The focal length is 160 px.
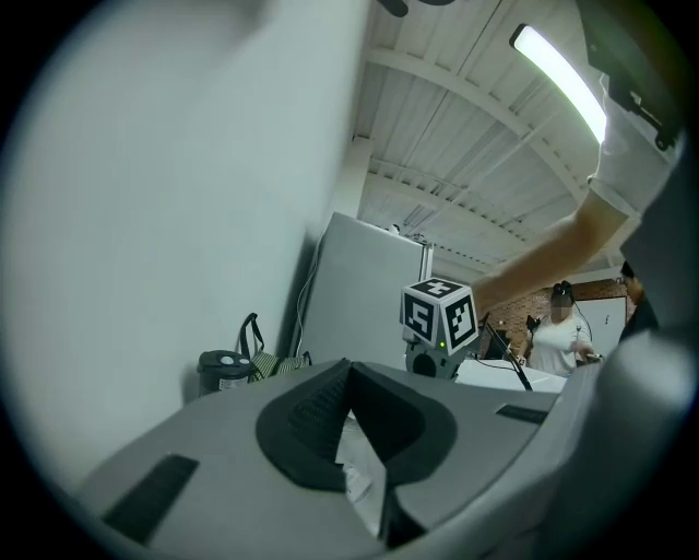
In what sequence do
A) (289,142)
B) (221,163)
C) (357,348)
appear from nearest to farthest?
1. (221,163)
2. (289,142)
3. (357,348)

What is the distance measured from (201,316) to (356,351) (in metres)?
0.627

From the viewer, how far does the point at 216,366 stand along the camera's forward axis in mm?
171

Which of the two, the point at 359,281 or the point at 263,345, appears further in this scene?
the point at 359,281

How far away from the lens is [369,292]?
0.746m

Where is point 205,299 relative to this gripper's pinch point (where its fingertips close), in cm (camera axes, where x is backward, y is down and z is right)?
(-10.6, -1.3, -23.8)

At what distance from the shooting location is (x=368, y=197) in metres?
3.071

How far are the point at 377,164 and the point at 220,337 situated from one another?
2723 mm

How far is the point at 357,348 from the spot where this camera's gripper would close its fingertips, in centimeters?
65.6

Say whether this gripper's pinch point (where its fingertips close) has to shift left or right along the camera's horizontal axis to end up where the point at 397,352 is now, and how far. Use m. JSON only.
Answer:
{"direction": "right", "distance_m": 0.231}

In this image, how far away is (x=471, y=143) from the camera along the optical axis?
4.483ft

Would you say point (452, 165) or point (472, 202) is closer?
point (452, 165)

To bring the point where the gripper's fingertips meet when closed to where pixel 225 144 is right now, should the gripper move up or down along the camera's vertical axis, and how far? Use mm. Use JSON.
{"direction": "up", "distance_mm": 233}

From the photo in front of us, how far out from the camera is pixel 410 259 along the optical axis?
81.4 cm

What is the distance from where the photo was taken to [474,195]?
2128 millimetres

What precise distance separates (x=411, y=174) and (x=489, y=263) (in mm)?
4088

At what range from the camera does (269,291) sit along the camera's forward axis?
51.4cm

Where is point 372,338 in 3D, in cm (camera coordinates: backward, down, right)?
(-72.6, 29.8, 11.4)

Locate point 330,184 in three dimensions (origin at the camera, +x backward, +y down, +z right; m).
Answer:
(-1.178, -0.696, -0.138)

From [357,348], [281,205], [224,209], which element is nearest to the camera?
[224,209]

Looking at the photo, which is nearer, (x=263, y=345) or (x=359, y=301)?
(x=263, y=345)

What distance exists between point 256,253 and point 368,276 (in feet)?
1.647

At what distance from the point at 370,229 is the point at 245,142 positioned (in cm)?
64.0

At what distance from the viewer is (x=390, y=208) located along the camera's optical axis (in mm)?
3258

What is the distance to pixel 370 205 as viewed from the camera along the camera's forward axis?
3329mm

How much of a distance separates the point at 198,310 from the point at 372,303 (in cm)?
65.0

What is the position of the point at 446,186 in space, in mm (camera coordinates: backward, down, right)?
(-2202, -1390, 1552)
